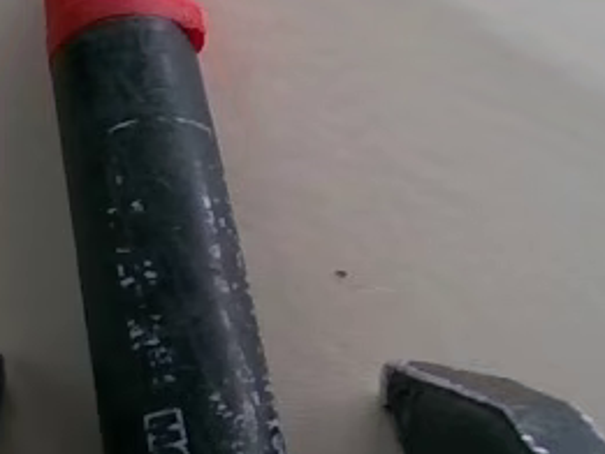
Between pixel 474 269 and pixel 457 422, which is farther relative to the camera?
pixel 474 269

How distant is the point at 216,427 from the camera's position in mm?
82

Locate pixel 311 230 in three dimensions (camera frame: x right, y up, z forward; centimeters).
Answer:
(0.1, -0.1, 11.5)

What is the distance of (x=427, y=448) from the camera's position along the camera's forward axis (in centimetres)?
9.3

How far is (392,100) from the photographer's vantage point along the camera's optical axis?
0.127 metres

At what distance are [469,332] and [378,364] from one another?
12mm

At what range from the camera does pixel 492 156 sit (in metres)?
0.125

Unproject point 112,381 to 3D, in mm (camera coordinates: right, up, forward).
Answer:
(-18, -15, 86)

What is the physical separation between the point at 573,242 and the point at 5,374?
71mm

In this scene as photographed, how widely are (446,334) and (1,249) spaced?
54 millimetres

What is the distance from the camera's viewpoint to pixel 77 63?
10.3 cm

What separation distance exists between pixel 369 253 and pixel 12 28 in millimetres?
58

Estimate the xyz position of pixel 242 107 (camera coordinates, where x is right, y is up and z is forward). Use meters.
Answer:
(-0.008, 0.016, 0.122)

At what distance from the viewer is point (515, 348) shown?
0.365ft

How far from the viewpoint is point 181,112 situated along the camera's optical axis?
0.327 feet

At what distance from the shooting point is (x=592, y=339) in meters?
0.114

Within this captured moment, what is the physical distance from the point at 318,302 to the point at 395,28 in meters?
0.045

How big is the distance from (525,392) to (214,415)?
2.8cm

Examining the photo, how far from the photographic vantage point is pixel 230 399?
0.084 m

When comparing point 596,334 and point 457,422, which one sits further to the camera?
point 596,334
